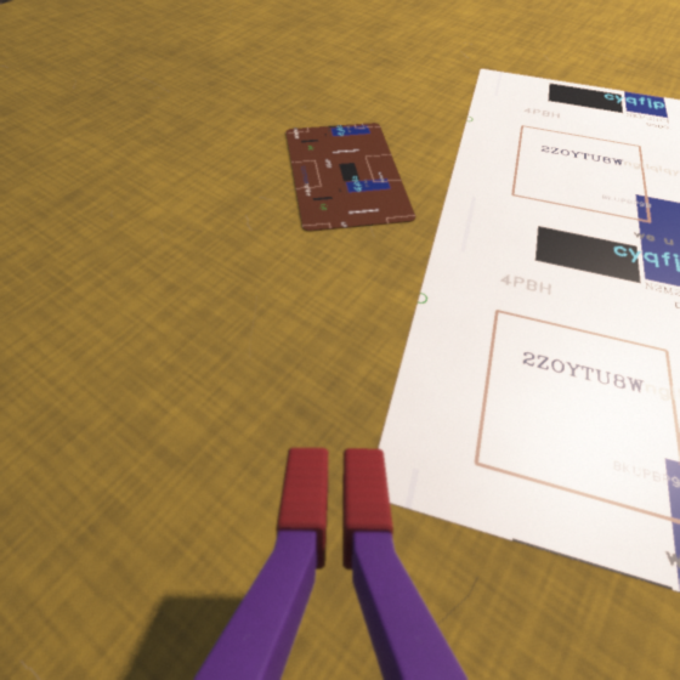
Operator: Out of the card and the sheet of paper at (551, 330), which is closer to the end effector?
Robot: That would be the sheet of paper.
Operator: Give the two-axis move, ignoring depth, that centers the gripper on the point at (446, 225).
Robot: Shift 0.050 m right and 0.026 m up.
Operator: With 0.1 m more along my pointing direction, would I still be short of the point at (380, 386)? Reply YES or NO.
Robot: NO
